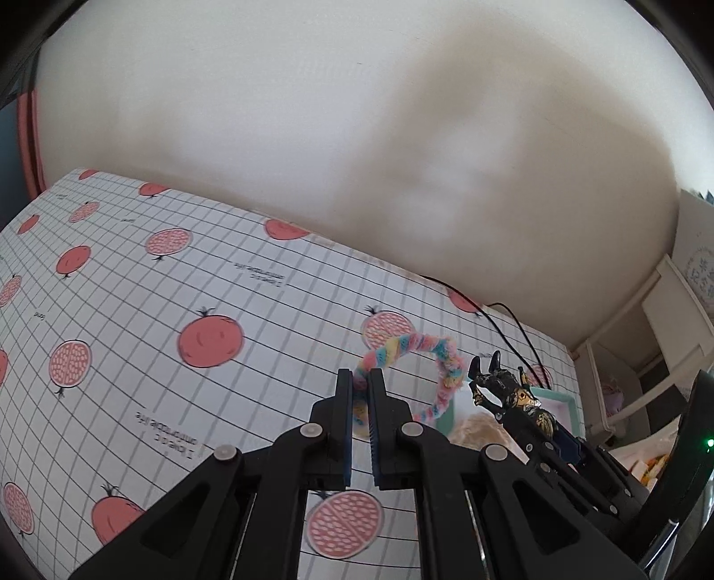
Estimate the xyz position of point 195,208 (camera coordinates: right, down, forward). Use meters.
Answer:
(-0.257, -0.158, 0.364)

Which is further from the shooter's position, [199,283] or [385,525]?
[199,283]

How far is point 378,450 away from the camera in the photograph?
7.3 centimetres

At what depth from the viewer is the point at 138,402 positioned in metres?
0.18

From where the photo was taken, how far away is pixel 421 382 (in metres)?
0.29

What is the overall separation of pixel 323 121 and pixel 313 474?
421 mm

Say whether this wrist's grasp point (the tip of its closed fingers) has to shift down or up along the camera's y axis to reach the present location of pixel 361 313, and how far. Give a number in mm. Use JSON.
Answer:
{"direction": "up", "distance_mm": 27}

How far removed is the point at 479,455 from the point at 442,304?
330mm

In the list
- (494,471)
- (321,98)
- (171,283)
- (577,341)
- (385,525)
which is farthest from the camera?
(577,341)

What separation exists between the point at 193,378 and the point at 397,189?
36.9 cm

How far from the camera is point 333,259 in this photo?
1.227 feet

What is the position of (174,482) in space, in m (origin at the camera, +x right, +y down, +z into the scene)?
(-0.151, 0.145, 0.155)

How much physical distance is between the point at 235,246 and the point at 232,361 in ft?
0.56

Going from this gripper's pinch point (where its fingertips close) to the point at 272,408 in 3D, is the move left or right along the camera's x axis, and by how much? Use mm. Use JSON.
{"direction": "left", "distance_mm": 75}

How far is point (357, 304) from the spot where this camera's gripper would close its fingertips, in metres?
0.21

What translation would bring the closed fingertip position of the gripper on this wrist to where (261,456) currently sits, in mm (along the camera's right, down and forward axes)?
(-27, 9, -62)

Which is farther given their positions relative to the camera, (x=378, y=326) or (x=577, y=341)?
(x=577, y=341)

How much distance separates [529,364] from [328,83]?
0.51 m

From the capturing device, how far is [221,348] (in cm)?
24.8

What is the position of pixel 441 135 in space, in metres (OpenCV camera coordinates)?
(0.118, -0.237, 0.312)

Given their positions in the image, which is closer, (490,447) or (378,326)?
(490,447)

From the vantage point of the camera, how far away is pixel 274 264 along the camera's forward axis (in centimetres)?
33.8

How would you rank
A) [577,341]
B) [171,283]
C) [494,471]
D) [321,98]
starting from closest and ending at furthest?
[494,471] < [171,283] < [321,98] < [577,341]

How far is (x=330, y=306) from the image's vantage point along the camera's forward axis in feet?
1.05

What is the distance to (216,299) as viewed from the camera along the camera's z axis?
0.28 metres

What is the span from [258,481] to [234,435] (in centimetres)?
17.3

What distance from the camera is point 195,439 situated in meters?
0.19
